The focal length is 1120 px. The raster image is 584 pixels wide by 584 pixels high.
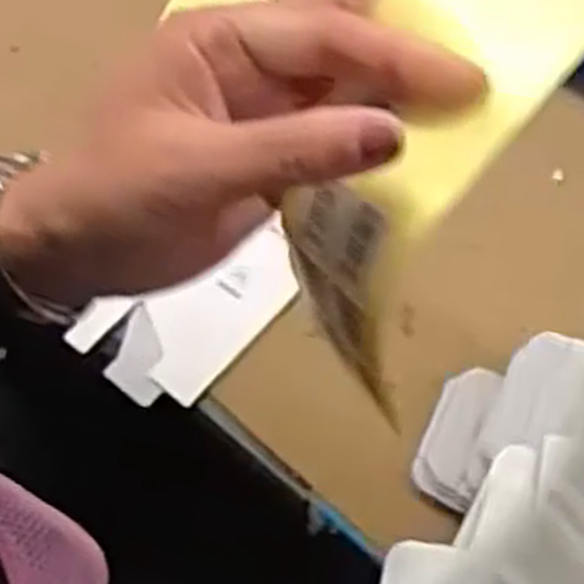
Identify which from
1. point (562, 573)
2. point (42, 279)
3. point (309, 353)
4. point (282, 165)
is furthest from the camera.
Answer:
point (309, 353)

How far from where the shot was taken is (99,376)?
55.9 centimetres

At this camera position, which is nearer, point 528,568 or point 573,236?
point 528,568

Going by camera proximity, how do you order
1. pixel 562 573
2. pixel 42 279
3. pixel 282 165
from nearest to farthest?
pixel 562 573
pixel 282 165
pixel 42 279

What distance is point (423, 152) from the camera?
13.15 inches

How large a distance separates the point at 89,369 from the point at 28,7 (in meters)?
0.262

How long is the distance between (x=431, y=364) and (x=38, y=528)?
212mm

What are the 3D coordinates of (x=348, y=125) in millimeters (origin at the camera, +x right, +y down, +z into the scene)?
(16, -47, 318)

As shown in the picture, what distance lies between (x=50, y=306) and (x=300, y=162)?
12.0 cm

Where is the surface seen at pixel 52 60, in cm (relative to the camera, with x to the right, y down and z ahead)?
(-14.6, -14.1, 66.8)

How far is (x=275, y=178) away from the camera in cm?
32.6

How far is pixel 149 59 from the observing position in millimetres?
342

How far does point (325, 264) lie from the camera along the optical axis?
362 mm

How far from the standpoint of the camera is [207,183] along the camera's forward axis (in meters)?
0.328

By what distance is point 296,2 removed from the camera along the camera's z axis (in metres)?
0.344

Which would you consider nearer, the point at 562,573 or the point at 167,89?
the point at 562,573

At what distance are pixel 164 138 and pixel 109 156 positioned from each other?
0.019 meters

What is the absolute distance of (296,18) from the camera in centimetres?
34.0

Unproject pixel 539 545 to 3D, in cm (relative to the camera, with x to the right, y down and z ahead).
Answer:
(5.6, 5.8, 26.5)

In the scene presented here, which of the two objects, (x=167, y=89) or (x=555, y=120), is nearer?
(x=167, y=89)

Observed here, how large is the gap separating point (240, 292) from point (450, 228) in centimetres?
12.5

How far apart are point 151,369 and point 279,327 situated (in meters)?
0.067

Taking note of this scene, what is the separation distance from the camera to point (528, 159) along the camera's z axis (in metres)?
0.622
